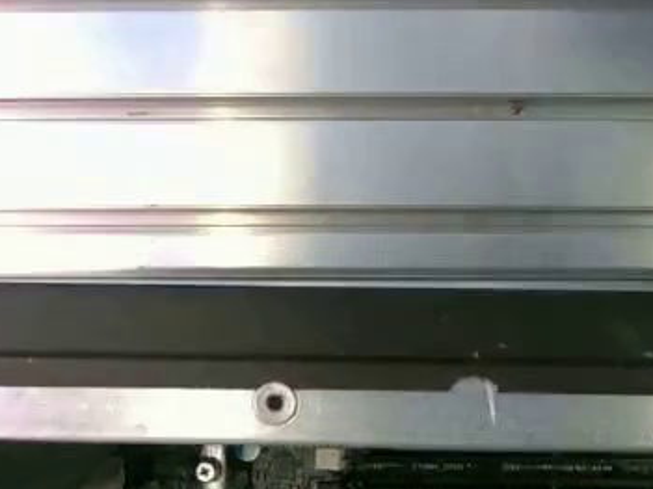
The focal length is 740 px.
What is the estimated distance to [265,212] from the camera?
277 mm

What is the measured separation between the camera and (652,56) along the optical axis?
262 mm

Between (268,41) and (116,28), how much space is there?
5.5 centimetres

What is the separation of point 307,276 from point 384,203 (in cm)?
3.9

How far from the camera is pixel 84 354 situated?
0.090 meters

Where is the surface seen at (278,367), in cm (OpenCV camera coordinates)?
(-0.6, 1.4, 8.7)

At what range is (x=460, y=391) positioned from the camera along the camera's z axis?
84mm

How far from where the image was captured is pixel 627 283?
0.260 meters

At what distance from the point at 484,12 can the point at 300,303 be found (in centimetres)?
21.3

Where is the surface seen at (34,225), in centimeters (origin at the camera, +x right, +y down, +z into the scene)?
(-10.7, -0.6, 28.4)

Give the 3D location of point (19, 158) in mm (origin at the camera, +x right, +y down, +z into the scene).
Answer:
(-112, -31, 285)

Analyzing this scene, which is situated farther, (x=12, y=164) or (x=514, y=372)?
(x=12, y=164)

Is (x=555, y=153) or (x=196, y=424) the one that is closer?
(x=196, y=424)

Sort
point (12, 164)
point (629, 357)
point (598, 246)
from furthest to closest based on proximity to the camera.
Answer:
1. point (12, 164)
2. point (598, 246)
3. point (629, 357)

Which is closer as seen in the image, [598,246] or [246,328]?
[246,328]

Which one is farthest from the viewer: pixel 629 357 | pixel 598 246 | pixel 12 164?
pixel 12 164

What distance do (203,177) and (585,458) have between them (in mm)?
166

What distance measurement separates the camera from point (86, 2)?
281mm

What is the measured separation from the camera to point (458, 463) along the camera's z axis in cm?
22.7

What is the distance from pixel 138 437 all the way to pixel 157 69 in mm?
213

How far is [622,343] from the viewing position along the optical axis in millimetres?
81

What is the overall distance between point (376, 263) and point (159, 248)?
8.0 cm

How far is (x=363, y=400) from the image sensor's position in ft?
0.279
